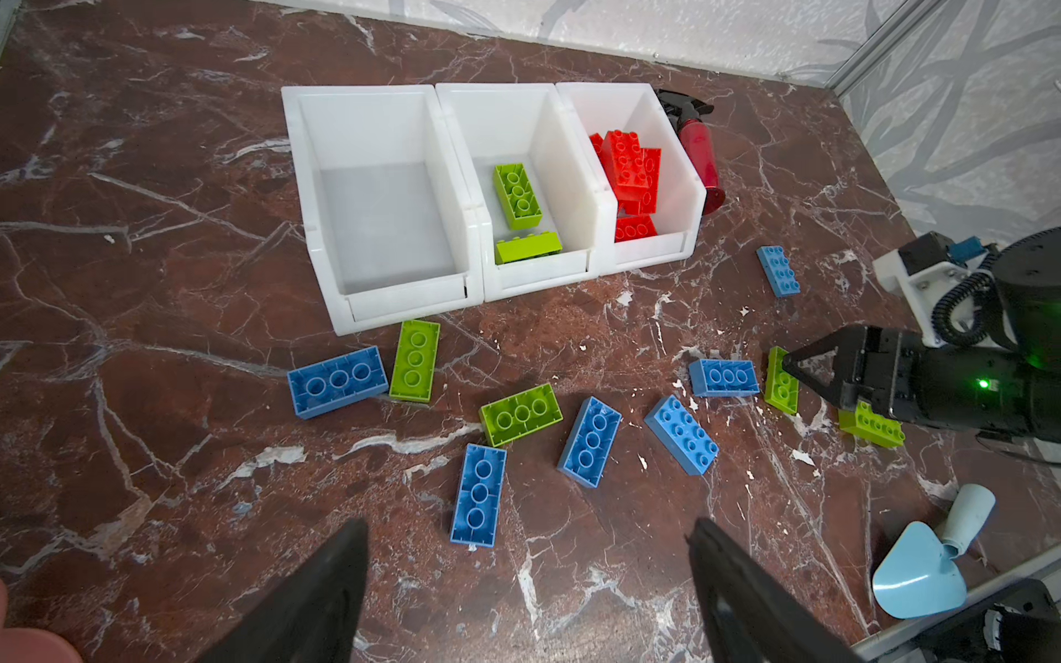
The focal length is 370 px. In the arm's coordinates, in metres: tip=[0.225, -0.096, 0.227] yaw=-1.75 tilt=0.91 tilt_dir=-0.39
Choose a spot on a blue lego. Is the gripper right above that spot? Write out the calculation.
Blue lego: at (479, 493)
Where the gripper would land: (455, 522)
Gap right in the image ≈ 0.017 m
Gap up in the image ≈ 0.019 m
Image right, in the arm's axes = (cos(yaw), sin(yaw)) = (cos(-1.75), sin(-1.75)) = (-0.178, -0.984)
Image up, in the arm's axes = (-sin(yaw), cos(yaw)) = (0.984, -0.178)
Move = gap right · image right + gap up · image up = 0.017 · (-0.178, -0.984) + 0.019 · (0.984, -0.178) = (0.016, -0.020) m
Goal = tip + move = (0.225, -0.096) + (0.016, -0.020) = (0.241, -0.116) m
Distance to move = √(0.016² + (-0.020)²) = 0.026 m
Lined up (within 0.02 m)? 0.026 ≥ 0.02, so no
